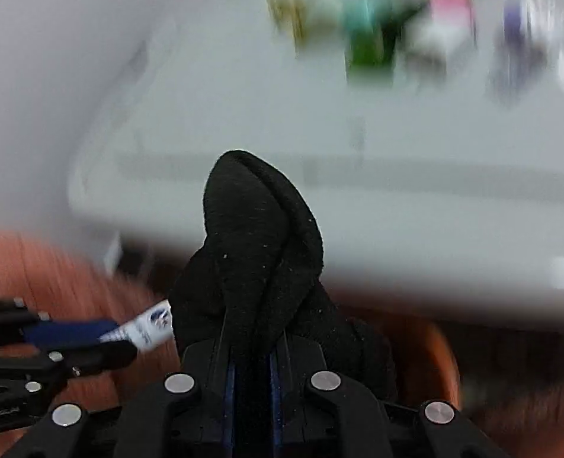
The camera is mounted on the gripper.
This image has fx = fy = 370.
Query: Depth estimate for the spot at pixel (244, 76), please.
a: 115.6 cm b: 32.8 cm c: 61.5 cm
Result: b
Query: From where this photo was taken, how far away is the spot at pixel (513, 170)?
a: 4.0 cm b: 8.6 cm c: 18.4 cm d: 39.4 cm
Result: c
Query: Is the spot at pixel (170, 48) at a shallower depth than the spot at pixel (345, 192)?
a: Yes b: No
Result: b
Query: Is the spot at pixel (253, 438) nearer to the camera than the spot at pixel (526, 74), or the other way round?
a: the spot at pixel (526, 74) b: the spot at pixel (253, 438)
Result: b
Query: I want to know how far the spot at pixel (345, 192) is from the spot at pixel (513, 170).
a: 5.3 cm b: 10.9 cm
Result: b
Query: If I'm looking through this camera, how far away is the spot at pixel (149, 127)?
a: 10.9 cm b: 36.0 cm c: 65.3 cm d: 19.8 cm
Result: b
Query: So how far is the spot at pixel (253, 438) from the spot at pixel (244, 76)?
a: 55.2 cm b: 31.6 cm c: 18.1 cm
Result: b
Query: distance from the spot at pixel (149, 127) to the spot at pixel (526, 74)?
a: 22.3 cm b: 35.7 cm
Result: b
